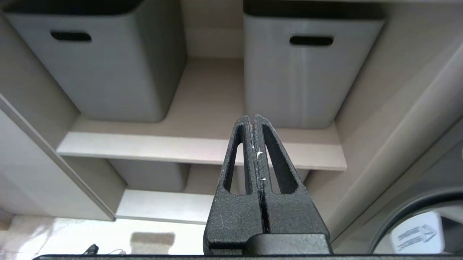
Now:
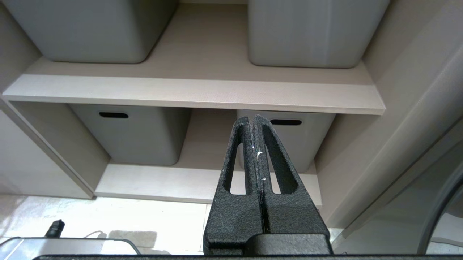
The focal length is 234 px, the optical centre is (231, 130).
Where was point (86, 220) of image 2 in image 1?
[108, 239]
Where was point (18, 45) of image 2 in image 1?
[67, 111]
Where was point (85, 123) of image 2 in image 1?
[110, 161]
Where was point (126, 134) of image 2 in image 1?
[143, 169]
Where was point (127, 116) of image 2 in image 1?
hidden
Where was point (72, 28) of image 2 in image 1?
[110, 101]
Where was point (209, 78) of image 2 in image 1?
[214, 137]
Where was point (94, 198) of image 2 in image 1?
[114, 219]
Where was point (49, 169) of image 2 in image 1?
[81, 199]
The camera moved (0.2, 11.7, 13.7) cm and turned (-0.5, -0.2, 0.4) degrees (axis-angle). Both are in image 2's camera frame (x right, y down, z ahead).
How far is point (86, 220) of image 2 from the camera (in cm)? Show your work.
Same point in image 1: (108, 239)
Lens distortion: small
Without the rotation = (108, 239) rotated by (0.5, 0.2, -0.4) degrees = (110, 237)
Disparity in x = 110 - 86 = 24 px
Pixels from centre = 110 - 231 = -121 px
Depth = (focal length · move right - pixels from centre · move ahead) / disparity = (234 · 0.2 - (-121) · 13.7) / 24 = (46.8 - (-1657.7)) / 24 = 1704.5 / 24 = 71.0 cm
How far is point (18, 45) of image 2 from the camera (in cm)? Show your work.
Same point in image 1: (67, 111)
Lens distortion: small
Without the rotation = (67, 111) rotated by (0.5, 0.2, -0.4) degrees = (68, 110)
Disparity in y = 110 - 45 = 65 px
Pixels from centre = 110 - 130 = -20 px
Depth = (focal length · move down - pixels from centre · move ahead) / disparity = (234 · 11.7 - (-20) · 13.7) / 65 = (2737.8 - (-274)) / 65 = 3011.8 / 65 = 46.3 cm
